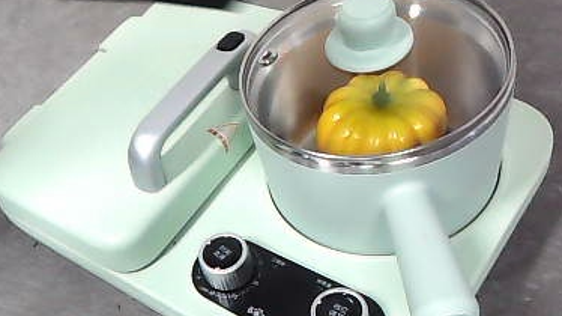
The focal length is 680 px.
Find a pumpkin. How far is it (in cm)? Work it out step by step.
Location: (382, 116)
Edges: (318, 119), (445, 107)
Size in the image = sqrt((445 - 318)**2 + (119 - 107)**2) = 128 px
True size ~ 7.8 cm
Depth = focal length * true size / size in the image = 680 * 7.8 / 128 = 41.4 cm
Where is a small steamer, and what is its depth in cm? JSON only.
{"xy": [367, 214], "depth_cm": 39.4}
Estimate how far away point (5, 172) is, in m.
0.511
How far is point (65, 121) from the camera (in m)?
0.529
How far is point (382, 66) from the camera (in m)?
0.377
